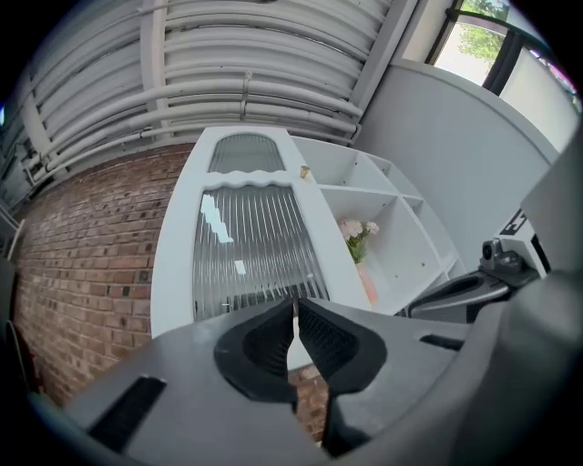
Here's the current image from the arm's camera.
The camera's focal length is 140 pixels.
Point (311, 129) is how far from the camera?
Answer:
1.050 m
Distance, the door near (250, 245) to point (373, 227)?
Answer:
0.397 m
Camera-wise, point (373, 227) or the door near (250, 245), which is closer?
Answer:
the door near (250, 245)
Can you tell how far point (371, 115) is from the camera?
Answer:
1.020 m
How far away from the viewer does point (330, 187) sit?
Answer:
0.347 m
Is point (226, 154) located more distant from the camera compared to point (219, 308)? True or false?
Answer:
true
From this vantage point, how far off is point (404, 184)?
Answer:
0.644 m
